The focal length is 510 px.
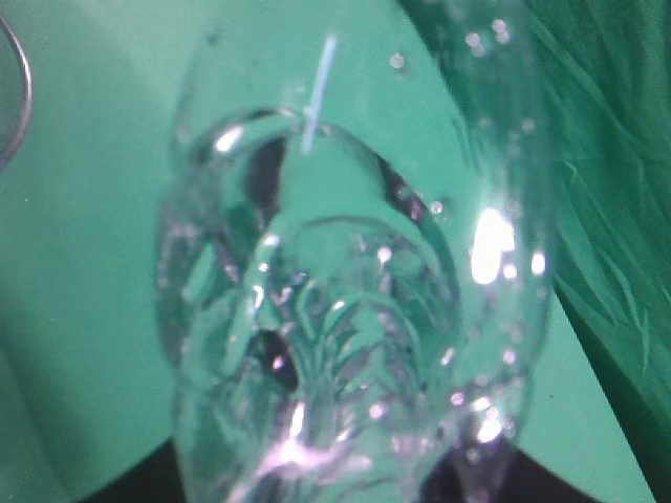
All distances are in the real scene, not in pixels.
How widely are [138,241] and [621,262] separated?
0.355 metres

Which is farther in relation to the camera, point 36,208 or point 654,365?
point 654,365

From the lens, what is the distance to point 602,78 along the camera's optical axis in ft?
1.249

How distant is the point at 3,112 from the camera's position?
0.232 metres

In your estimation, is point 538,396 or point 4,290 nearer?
point 4,290

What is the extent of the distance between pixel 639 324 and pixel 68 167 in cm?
41.0

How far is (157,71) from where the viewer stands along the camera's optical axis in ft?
0.960

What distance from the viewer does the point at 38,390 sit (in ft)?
0.669

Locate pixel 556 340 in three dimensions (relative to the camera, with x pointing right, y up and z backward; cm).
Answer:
(18.0, -8.8, -42.6)

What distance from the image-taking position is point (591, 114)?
0.395m

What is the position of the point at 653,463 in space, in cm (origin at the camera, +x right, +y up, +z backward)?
(26.1, -19.1, -42.7)

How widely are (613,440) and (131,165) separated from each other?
1.385 feet

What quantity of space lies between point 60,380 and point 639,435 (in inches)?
17.22

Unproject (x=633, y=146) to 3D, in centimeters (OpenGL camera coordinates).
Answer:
(21.7, 6.3, -38.1)

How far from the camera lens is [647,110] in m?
0.368

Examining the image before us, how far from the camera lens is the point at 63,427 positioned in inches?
8.09

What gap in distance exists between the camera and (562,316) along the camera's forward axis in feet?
1.447

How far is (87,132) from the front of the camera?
10.00 inches

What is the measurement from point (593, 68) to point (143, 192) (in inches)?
12.90

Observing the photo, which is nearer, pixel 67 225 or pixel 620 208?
pixel 67 225

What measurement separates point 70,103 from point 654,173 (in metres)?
0.380
